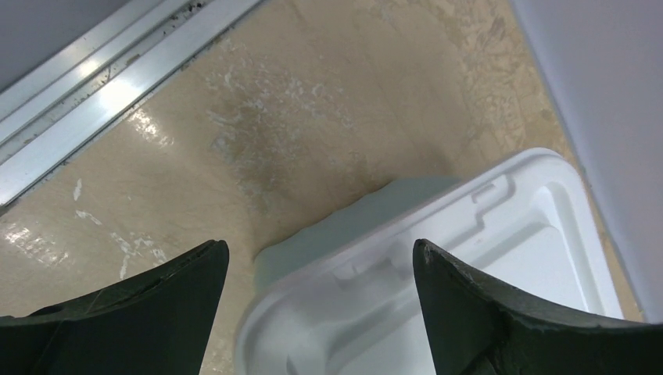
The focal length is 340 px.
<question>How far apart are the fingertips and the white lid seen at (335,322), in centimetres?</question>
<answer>About 3.2 centimetres.</answer>
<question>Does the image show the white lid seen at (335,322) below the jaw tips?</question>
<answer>Yes.</answer>
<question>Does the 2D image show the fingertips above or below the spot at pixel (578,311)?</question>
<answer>Above.</answer>
